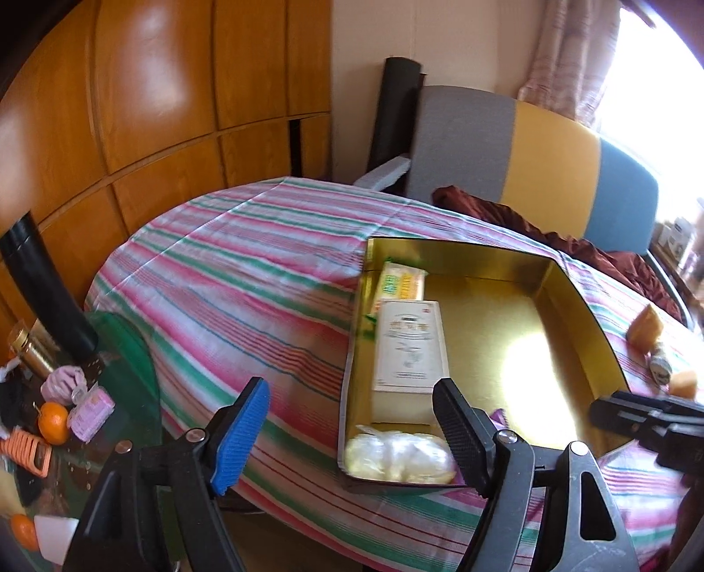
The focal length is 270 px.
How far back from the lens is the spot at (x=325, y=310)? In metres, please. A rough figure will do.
The depth is 0.30 metres.
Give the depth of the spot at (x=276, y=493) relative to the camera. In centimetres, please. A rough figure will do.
Around 16 centimetres.
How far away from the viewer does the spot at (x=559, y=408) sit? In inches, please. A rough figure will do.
About 8 inches from the camera.
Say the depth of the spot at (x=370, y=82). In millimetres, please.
Its depth is about 986 millimetres.
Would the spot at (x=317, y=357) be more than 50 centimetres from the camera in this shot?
no
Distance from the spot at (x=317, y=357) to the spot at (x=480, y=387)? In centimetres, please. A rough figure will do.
Approximately 16 centimetres.
